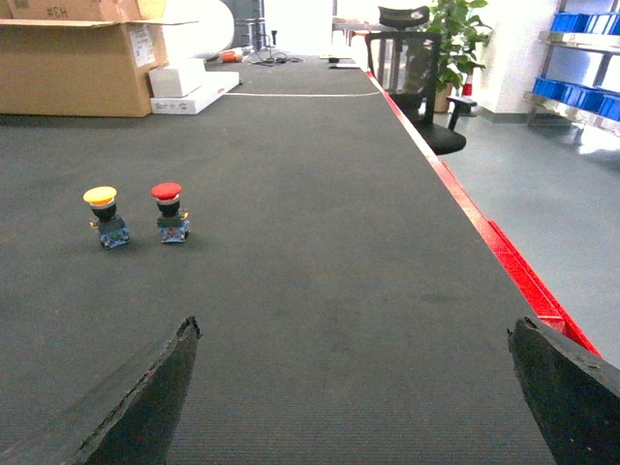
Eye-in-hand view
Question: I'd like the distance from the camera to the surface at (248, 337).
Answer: 15.4 inches.

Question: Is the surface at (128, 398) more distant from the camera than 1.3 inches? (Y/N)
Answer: Y.

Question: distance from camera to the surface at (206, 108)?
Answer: 48.9 inches.

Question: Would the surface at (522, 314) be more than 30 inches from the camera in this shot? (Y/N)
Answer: N.

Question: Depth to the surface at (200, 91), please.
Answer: 49.2 inches.

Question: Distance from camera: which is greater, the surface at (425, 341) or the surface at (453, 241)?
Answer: The surface at (453, 241).

